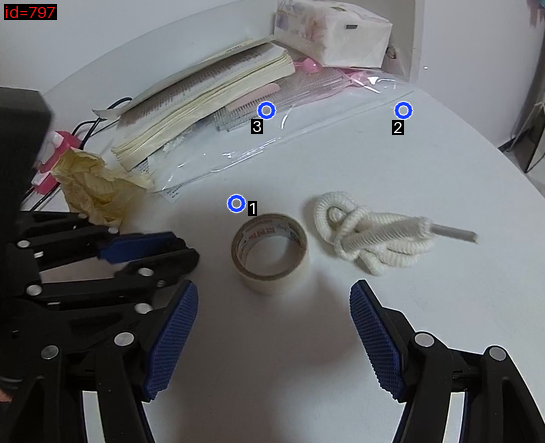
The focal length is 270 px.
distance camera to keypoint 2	0.24 m
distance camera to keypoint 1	0.21 m
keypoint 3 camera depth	0.26 m
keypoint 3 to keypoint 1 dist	0.11 m
